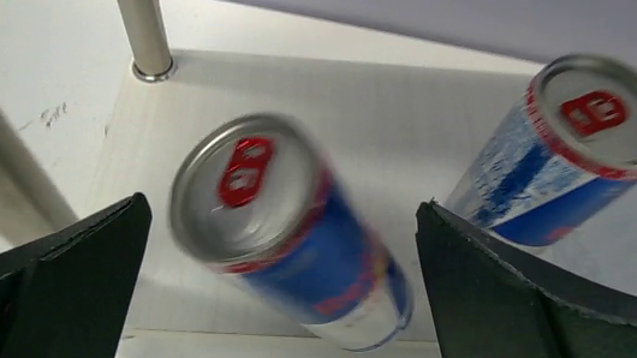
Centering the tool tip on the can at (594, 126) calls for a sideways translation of 0.107 m to the right.
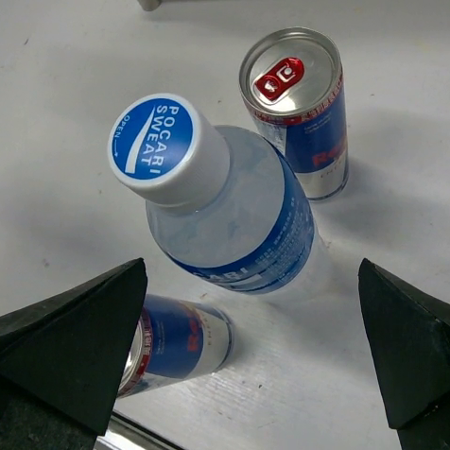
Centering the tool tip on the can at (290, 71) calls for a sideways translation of 0.018 m to the right.
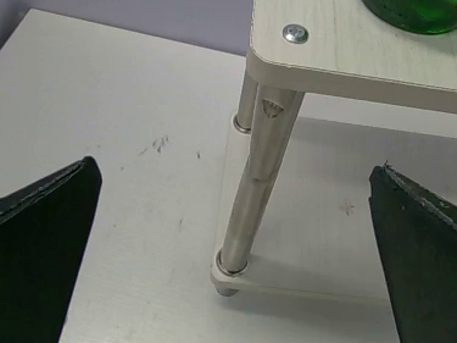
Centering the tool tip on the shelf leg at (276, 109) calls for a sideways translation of 0.017 m to the right.
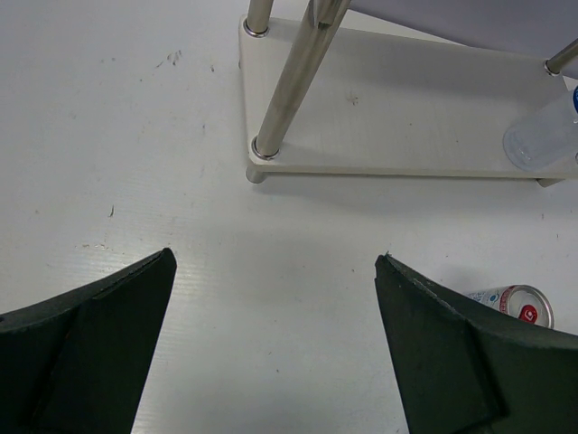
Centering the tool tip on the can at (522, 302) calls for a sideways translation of 0.215 m to the right.
